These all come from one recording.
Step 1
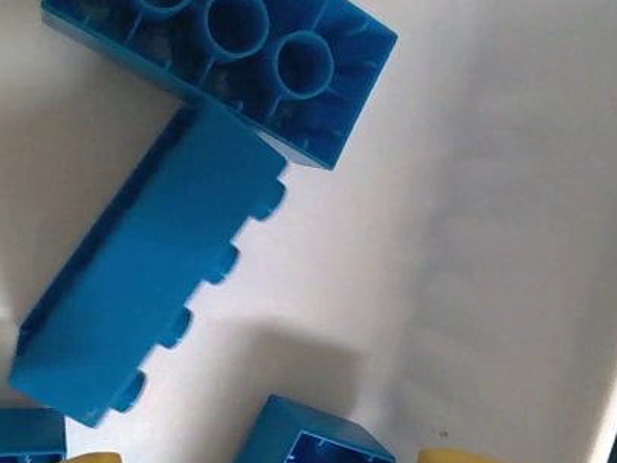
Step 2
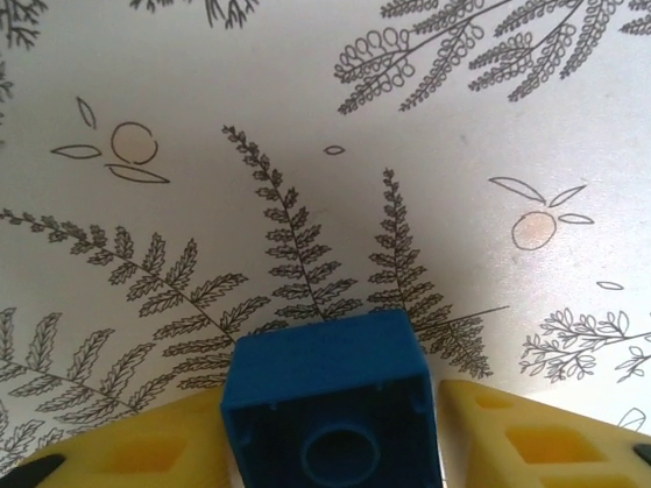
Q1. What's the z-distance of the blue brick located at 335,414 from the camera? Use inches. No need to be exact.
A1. The camera is separated from the blue brick located at 335,414 by 3 inches.

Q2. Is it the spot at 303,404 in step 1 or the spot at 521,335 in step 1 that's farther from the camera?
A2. Between the spot at 303,404 in step 1 and the spot at 521,335 in step 1, the greater distance from the camera belongs to the spot at 303,404 in step 1.

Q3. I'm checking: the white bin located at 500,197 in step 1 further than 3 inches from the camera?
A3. Yes

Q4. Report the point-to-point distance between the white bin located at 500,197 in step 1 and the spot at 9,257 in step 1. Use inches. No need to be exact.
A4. In the real scene, the white bin located at 500,197 in step 1 and the spot at 9,257 in step 1 are separated by 5 inches, point to point.

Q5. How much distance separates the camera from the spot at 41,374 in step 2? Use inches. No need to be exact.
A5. Relative to the camera, the spot at 41,374 in step 2 sits at a depth of 4 inches.

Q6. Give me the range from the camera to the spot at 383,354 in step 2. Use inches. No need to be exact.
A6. The estimated depth of the spot at 383,354 in step 2 from the camera is 3 inches.

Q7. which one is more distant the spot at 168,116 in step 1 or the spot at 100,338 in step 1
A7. Of the spot at 168,116 in step 1 and the spot at 100,338 in step 1, the one with the larger depth is the spot at 168,116 in step 1.

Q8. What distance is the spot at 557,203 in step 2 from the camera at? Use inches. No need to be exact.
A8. The spot at 557,203 in step 2 lies at roughly 3 inches from the camera.

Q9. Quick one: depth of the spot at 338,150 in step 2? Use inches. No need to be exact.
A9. In camera coordinates, the spot at 338,150 in step 2 has a depth of 3 inches.

